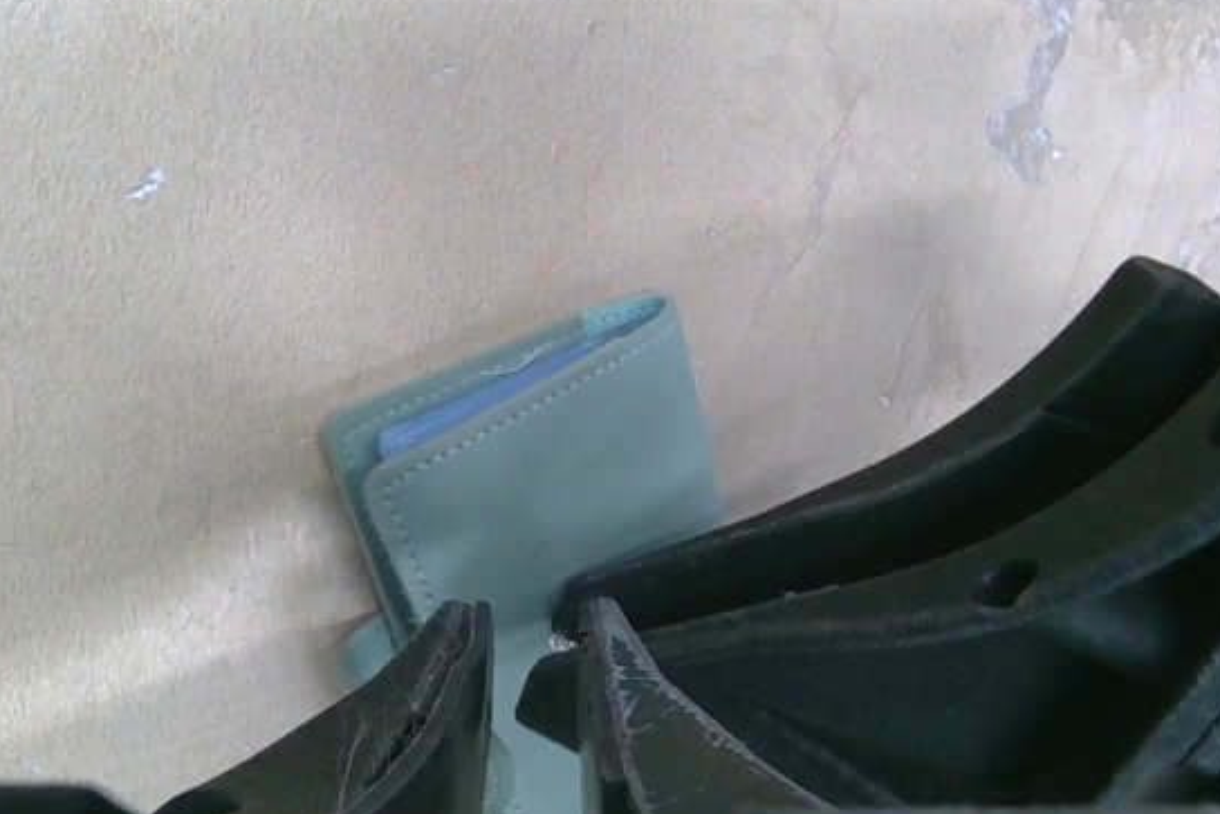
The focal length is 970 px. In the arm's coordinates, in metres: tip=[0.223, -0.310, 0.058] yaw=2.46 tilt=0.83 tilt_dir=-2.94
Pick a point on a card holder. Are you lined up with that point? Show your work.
Card holder: at (519, 467)
Going straight down, the gripper lands at: (438, 564)
Error right in the picture ≈ 0.017 m
Error up in the picture ≈ 0.016 m
Picture right, in the arm's axes = (cos(yaw), sin(yaw)) = (cos(2.46), sin(2.46)) = (-0.777, 0.630)
Picture up, in the arm's axes = (-sin(yaw), cos(yaw)) = (-0.630, -0.777)
Move = error right · picture right + error up · picture up = 0.017 · (-0.777, 0.630) + 0.016 · (-0.630, -0.777) = (-0.023, -0.002) m
Target = tip + move = (0.223, -0.310) + (-0.023, -0.002) = (0.200, -0.312) m
Length of the move = √((-0.023)² + (-0.002)²) = 0.023 m
Lined up (within 0.02 m)? 0.023 ≥ 0.02, so no
